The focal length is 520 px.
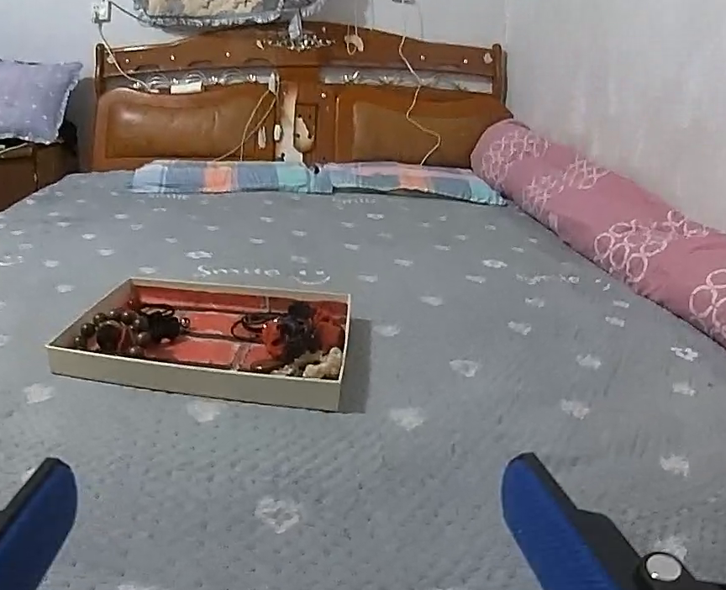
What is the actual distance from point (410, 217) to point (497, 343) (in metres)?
0.807

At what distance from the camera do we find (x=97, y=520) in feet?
1.066

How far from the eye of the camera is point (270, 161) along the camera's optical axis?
201.1 centimetres

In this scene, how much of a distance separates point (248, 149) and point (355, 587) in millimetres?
1899

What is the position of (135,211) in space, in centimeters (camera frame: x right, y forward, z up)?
(-61.9, 131.5, 23.5)

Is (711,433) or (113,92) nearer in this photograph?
(711,433)

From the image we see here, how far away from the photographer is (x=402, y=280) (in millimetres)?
910

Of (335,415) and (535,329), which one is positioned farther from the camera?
(535,329)

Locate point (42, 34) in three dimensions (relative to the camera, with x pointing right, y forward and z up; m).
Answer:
(-1.437, 1.844, 1.241)

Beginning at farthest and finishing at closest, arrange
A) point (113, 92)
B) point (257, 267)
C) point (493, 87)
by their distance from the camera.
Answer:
point (493, 87), point (113, 92), point (257, 267)

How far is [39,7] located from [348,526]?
8.395ft

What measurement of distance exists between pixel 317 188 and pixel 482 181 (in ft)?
1.977

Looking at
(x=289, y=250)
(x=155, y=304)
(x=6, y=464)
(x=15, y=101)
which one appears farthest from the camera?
(x=15, y=101)

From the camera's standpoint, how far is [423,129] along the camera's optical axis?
2.042m

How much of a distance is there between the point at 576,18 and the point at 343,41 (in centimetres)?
98.6

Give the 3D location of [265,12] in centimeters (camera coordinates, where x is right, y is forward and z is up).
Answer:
(-36.1, 187.3, 116.4)

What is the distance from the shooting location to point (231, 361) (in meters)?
0.578

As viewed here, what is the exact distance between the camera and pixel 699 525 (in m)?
0.346

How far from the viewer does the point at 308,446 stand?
0.450m

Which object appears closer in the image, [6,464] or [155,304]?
[6,464]

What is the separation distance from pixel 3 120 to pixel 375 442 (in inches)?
79.28

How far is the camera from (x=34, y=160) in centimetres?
166.4

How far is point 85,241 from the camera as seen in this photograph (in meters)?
1.023
